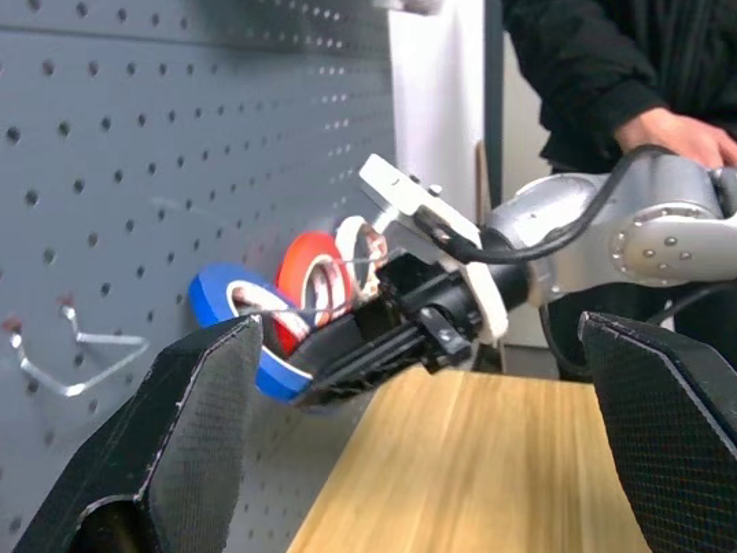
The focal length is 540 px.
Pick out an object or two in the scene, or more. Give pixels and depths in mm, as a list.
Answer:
- person (674, 51): 649 mm

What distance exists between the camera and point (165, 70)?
29.1 centimetres

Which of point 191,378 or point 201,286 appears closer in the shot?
point 191,378

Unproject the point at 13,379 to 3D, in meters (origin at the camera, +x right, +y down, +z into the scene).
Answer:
(-0.148, 0.043, 0.223)

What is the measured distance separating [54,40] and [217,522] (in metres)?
0.228

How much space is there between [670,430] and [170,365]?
0.235 ft

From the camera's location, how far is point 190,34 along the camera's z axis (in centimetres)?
30.7

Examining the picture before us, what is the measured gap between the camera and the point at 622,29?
2.203 feet

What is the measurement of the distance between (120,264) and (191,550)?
0.752 feet

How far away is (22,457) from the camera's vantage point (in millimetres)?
230

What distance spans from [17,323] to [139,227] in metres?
0.079

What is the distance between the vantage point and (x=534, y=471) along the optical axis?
485mm

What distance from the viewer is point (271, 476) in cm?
41.3

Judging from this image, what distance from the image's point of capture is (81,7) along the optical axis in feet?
0.788

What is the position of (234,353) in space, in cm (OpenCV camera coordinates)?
(-2.2, 1.3, 9.0)

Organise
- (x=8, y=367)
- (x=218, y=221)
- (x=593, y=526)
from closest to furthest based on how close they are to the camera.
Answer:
(x=8, y=367) < (x=218, y=221) < (x=593, y=526)

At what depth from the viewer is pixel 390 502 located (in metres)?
0.461

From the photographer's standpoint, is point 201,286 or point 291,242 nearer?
point 201,286
